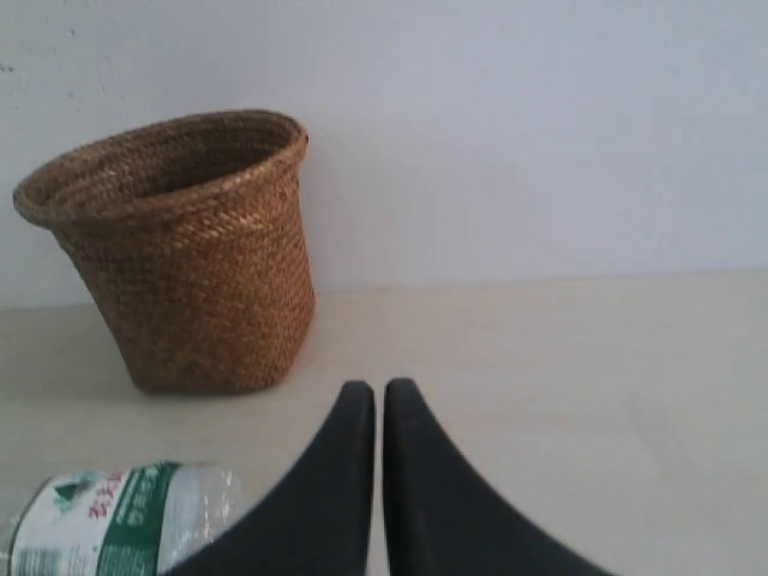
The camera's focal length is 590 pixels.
which way to nudge the arm for the basket at (174,216), left or right

Left.

how far do I still have to push forward to be even with the basket at (174,216)

13.7 inches.

